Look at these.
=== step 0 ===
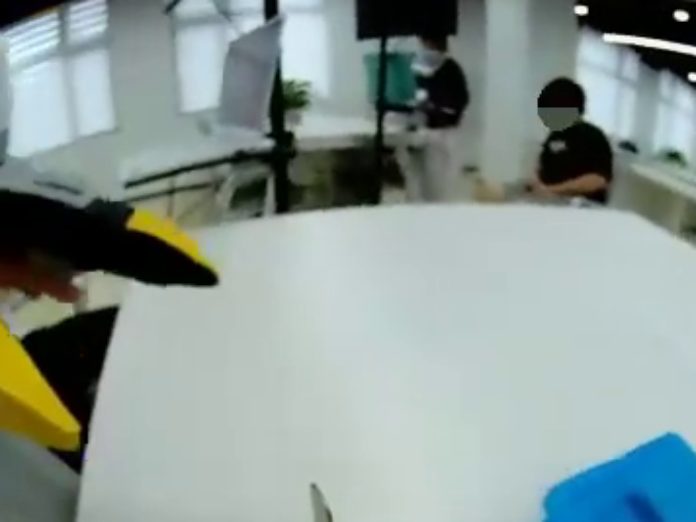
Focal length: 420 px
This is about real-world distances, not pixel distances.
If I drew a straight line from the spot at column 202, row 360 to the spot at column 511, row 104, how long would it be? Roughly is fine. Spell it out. three hundred eighty-five centimetres
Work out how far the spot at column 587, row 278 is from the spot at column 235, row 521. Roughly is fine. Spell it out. fifty-three centimetres
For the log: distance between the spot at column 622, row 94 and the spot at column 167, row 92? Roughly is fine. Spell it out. five hundred thirteen centimetres
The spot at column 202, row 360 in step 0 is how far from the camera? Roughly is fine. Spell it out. thirty-four centimetres
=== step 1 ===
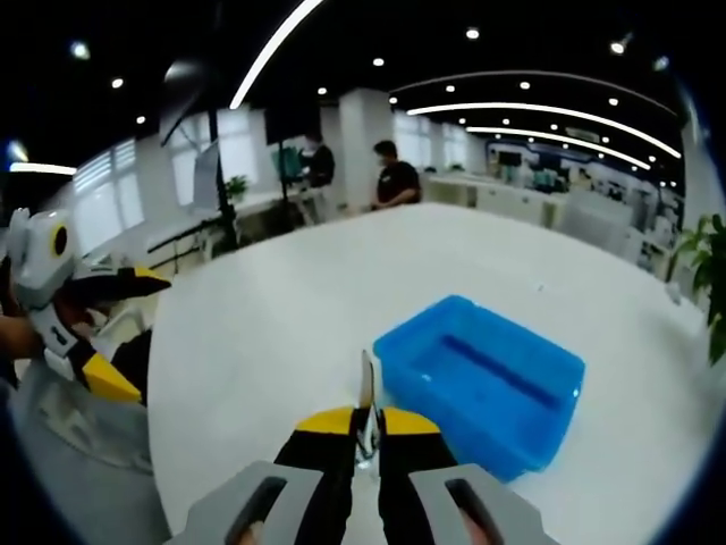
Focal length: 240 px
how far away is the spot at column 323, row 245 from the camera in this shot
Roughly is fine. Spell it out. sixty-one centimetres
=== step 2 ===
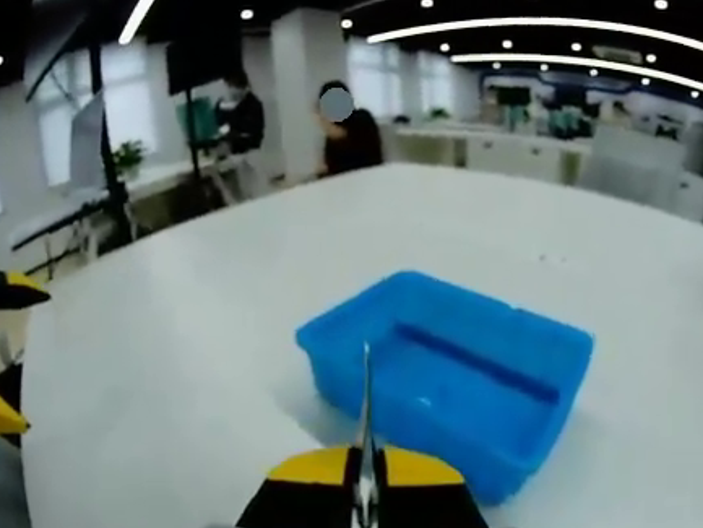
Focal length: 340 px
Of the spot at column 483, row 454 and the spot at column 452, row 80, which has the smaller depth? the spot at column 483, row 454
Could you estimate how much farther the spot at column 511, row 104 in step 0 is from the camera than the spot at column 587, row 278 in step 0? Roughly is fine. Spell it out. two hundred ninety-three centimetres
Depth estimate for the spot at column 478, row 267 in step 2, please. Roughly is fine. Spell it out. forty-one centimetres
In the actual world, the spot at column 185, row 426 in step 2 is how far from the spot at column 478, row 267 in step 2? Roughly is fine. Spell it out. thirty-six centimetres
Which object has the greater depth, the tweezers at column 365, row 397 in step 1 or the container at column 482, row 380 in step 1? the container
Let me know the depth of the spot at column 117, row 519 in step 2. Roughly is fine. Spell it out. thirteen centimetres
